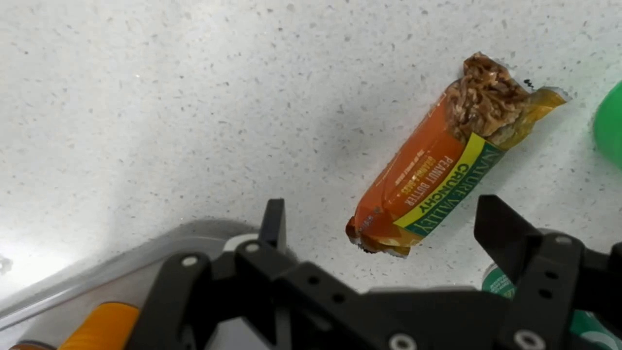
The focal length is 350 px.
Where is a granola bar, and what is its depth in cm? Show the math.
Location: (427, 170)
Edges: (350, 239), (515, 81)
Apparent size = √((515 - 350)² + (239 - 81)²) = 228 px
Physical size ≈ 11.9 cm
Depth = focal length · physical size / apparent size = 350 · 11.9 / 228 = 18.3 cm
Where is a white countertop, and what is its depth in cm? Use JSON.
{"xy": [145, 121], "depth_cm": 20.9}
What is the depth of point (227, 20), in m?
0.176
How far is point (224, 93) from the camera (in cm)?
19.6
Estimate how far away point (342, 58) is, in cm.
18.1
